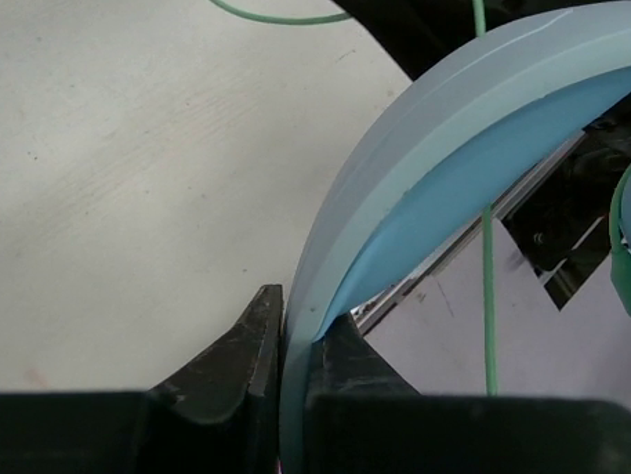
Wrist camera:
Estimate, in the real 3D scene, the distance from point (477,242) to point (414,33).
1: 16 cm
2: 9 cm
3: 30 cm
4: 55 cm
3

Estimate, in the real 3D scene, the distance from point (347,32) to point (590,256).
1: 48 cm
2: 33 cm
2

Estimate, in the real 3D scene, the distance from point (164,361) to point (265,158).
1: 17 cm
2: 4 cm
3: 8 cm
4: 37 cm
1

